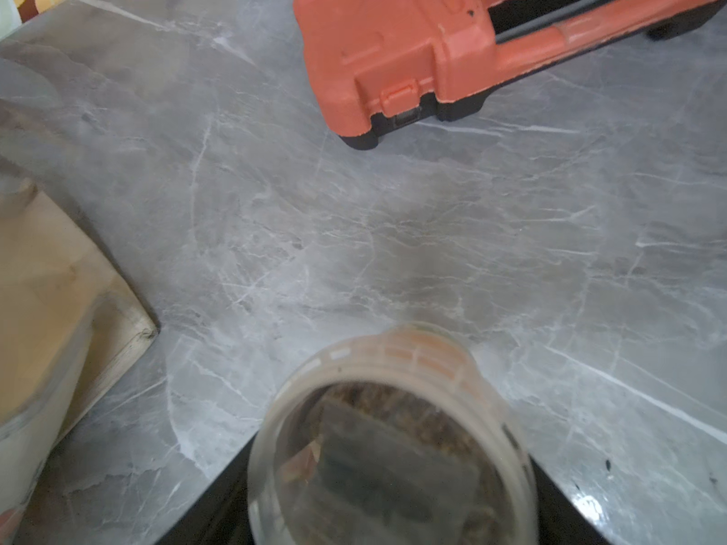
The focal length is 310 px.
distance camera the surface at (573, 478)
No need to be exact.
Approximately 6 in.
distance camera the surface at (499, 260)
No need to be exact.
Approximately 7 in.
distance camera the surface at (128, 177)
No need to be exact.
Approximately 10 in.
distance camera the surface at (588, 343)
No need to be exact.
Approximately 6 in.
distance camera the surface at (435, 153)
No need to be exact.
Approximately 7 in.
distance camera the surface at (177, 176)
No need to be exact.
Approximately 9 in.
